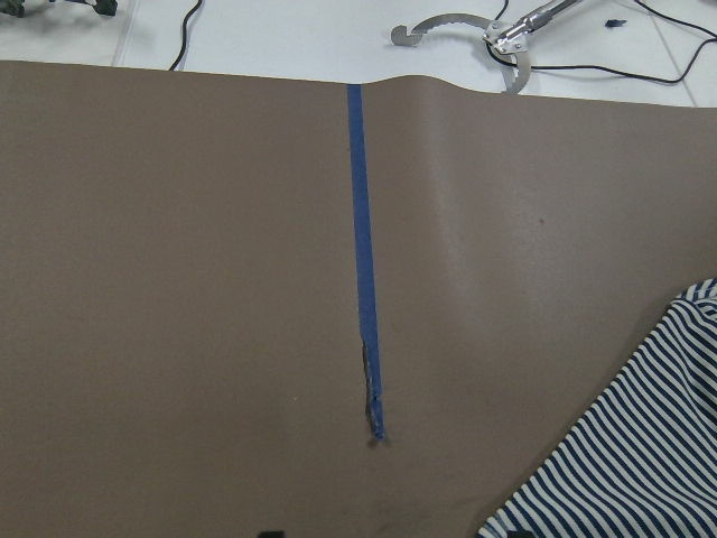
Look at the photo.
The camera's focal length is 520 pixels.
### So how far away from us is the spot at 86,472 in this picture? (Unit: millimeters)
241

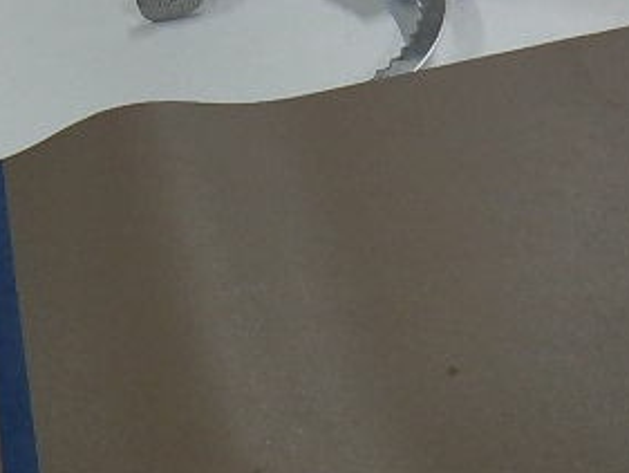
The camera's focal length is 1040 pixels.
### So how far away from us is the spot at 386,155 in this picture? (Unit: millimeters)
339

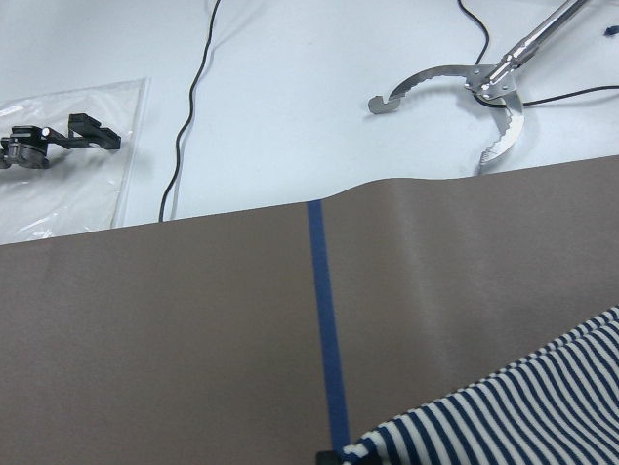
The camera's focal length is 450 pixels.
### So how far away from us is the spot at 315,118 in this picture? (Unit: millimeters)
497

